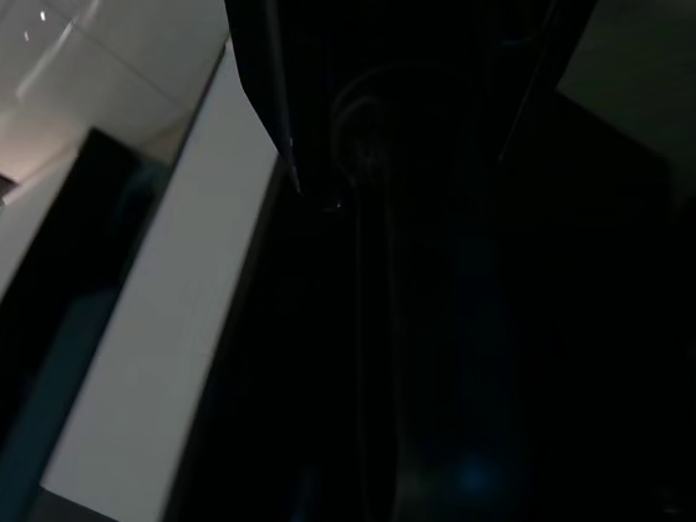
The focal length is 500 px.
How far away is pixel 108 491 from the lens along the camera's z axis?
1.620ft

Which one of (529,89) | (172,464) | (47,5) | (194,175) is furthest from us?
(47,5)

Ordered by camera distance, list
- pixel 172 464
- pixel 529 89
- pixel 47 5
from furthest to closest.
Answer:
pixel 47 5
pixel 172 464
pixel 529 89

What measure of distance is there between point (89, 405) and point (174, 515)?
0.840ft

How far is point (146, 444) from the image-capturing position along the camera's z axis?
0.493 m

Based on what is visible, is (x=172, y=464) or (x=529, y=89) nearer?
(x=529, y=89)

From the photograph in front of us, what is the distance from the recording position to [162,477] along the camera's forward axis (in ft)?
1.482

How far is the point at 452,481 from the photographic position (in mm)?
48

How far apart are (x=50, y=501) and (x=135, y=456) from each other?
157mm

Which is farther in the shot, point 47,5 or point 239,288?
point 47,5

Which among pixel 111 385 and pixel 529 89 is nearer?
pixel 529 89

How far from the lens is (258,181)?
600mm

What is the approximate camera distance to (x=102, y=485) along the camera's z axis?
50.7 centimetres

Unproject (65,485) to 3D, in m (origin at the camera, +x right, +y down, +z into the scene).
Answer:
(-0.321, 0.255, 0.550)

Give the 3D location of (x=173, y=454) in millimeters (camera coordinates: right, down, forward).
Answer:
(-164, 181, 459)

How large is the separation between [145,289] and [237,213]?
0.176m

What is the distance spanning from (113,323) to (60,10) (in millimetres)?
728

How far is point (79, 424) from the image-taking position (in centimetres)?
59.5

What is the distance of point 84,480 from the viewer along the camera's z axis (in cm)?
53.3

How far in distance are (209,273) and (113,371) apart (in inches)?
7.13

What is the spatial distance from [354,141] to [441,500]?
0.142 ft

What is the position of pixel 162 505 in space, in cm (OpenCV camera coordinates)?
(-16.5, 21.7, 43.2)

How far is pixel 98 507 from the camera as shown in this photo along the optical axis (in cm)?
49.3
